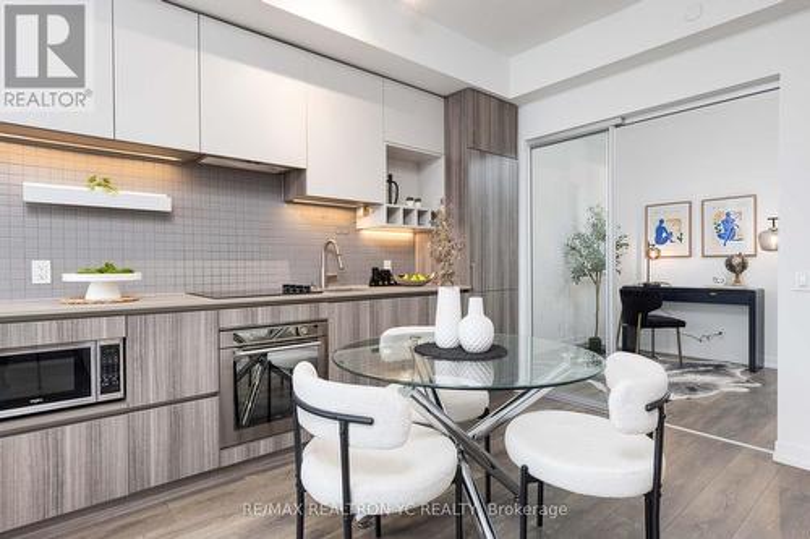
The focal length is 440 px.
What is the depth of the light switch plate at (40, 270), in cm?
230.9
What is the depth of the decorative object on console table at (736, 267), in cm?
510.9
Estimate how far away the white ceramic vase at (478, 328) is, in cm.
185.5
